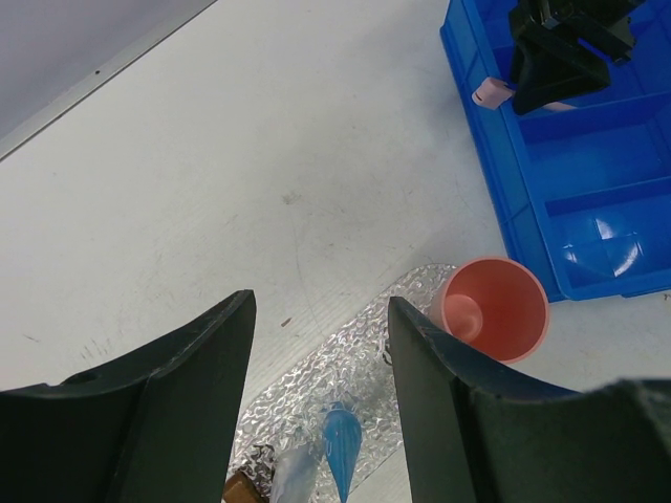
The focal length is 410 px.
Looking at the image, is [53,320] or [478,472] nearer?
[478,472]

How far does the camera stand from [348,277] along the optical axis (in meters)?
0.42

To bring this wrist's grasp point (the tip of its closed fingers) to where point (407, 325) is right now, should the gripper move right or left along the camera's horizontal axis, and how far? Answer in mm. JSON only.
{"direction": "right", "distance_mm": 25}

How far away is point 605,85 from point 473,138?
0.484 ft

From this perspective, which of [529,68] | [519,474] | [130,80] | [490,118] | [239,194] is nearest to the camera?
[519,474]

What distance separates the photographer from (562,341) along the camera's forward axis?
39.7 centimetres

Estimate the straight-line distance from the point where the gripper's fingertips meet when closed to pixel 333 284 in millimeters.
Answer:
267

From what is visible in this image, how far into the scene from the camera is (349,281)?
41.6cm

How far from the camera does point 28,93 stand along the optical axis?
472mm

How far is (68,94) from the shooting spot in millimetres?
488

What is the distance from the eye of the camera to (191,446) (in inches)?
3.48

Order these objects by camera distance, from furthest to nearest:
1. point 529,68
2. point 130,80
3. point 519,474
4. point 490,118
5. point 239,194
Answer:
point 130,80
point 239,194
point 490,118
point 529,68
point 519,474

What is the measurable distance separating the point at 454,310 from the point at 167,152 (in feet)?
1.15

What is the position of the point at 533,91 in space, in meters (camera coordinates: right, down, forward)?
(0.164, -0.135, 0.335)

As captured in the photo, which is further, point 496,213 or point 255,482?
point 496,213

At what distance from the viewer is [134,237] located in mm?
433

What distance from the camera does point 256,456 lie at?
0.32 m

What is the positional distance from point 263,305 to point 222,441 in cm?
30.3

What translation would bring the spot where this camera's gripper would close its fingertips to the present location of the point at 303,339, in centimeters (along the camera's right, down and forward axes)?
(-2.4, 6.4, 25.4)

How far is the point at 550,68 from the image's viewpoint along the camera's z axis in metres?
0.31

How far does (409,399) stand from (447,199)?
1.169 ft

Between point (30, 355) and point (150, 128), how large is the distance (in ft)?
0.88

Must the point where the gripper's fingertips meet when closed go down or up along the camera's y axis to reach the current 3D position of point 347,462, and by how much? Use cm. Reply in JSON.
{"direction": "down", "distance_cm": 10.6}

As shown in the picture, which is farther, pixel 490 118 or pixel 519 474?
pixel 490 118

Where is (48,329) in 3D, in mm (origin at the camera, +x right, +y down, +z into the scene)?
(-288, 74, 412)

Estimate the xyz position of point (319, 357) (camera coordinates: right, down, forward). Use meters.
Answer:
(-0.013, 0.098, 0.397)

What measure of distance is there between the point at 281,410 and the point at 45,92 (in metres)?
0.46
